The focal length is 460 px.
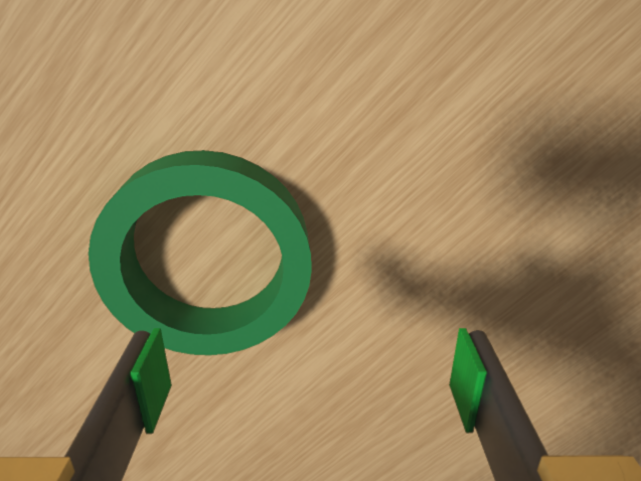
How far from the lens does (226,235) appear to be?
0.236 meters

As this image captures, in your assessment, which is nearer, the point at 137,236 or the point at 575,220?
the point at 137,236

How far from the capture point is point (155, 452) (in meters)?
0.300

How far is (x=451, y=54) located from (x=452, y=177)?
59mm

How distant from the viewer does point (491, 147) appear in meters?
0.228

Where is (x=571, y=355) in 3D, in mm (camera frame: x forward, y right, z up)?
(297, 163, -75)

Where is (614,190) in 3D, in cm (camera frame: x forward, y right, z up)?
(24.6, 15.9, 2.7)

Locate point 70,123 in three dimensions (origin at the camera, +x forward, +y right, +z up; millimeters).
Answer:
(205, -112, 53)

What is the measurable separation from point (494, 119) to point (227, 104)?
12.8 cm

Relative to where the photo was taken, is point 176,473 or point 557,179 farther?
point 176,473

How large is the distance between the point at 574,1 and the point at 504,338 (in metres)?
0.187

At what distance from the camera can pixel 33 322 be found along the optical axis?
24.8 centimetres

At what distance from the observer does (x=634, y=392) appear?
318 mm

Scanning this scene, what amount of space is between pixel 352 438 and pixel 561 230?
0.189 m

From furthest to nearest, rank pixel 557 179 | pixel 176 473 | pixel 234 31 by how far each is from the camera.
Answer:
pixel 176 473, pixel 557 179, pixel 234 31

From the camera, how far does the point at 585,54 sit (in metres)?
0.213

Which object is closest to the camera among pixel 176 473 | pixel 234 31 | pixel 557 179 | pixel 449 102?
pixel 234 31

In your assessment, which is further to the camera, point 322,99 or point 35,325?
point 35,325

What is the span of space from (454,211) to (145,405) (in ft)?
0.614

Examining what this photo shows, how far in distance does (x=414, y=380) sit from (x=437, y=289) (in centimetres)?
7.0

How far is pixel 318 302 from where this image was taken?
260 millimetres

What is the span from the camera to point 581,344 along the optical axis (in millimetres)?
293

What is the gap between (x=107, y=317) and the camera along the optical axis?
0.824 ft
